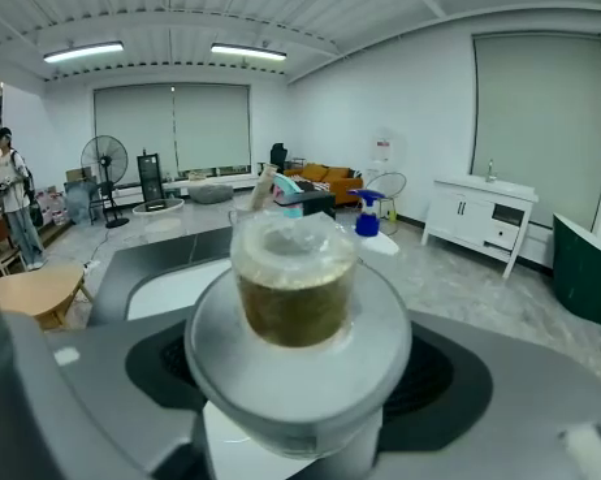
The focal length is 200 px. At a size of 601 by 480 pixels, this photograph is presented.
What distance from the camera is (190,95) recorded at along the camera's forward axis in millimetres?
3286

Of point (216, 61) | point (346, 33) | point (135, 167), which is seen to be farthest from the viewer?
point (135, 167)

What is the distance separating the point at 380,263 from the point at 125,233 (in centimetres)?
340.5

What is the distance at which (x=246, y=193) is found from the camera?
4395 mm

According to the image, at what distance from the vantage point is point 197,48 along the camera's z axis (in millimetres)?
2300

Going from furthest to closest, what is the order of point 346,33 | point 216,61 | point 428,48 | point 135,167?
point 135,167 → point 216,61 → point 346,33 → point 428,48

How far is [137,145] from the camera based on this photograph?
3.205 metres

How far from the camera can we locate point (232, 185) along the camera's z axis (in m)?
4.300

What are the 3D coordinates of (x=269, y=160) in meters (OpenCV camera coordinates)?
(-0.810, -2.052, 4.800)

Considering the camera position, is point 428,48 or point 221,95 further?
point 221,95

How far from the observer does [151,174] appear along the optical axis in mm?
3026

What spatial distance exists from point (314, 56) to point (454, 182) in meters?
3.642

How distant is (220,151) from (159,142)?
4.624 ft

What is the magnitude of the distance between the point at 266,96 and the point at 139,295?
5.175m

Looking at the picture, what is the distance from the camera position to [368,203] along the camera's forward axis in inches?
9.33

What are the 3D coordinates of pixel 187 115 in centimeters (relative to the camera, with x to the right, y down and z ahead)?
(-252.5, -267.7, 346.2)

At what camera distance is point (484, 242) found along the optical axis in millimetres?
1482

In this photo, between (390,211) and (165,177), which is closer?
(390,211)

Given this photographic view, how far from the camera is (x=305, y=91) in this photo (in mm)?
3739

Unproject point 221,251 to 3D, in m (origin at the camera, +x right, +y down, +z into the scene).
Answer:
(-0.213, 0.035, 0.515)

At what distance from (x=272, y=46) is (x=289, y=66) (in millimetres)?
1119

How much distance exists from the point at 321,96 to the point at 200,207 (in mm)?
3295

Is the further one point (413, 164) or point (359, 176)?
point (359, 176)
